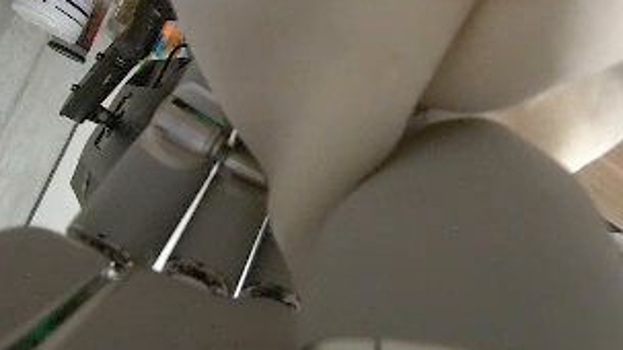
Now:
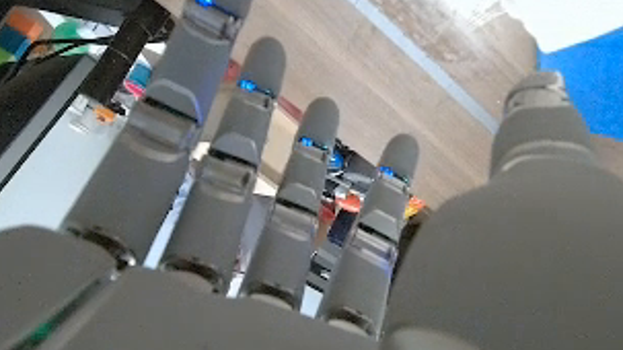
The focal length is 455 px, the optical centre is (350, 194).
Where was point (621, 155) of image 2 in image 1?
out of view
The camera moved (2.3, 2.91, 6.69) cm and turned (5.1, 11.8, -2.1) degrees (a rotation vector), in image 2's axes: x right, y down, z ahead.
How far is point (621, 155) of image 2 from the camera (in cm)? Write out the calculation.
In image 1: out of view, so can't triangulate
Depth ≈ 40.9 cm
